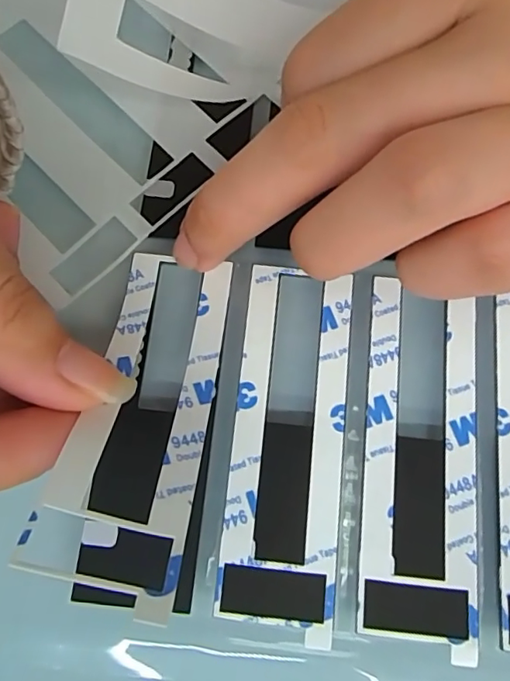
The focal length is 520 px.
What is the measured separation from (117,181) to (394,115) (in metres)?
0.08

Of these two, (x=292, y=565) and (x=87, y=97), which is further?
(x=87, y=97)

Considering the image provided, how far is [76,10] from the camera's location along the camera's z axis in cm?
12.1

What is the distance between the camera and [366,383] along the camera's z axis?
133mm

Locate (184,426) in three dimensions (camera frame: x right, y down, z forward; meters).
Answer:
(-0.016, 0.019, 0.116)

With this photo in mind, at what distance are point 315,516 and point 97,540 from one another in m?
0.05

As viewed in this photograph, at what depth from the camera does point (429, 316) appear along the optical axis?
144 mm

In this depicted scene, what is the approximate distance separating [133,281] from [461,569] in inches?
4.27

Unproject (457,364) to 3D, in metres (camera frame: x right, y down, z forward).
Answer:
(0.052, 0.006, 0.134)

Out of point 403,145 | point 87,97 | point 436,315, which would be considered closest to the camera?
point 403,145

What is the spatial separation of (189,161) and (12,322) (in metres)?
0.07

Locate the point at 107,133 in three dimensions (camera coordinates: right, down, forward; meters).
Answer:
(-0.047, -0.066, 0.166)

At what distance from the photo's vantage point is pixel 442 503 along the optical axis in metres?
0.13

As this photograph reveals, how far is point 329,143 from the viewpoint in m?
0.10

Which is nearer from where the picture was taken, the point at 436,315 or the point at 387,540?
the point at 387,540

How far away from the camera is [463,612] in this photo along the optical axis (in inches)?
4.73

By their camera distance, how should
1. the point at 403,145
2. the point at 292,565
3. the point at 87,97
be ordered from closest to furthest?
the point at 403,145, the point at 292,565, the point at 87,97

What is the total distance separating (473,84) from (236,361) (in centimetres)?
8.0

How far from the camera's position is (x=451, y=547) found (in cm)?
12.2

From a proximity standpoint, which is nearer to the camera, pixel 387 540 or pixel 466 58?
pixel 466 58

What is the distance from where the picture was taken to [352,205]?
0.09 m

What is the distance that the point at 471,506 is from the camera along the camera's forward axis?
125mm

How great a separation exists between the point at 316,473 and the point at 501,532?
0.150 feet
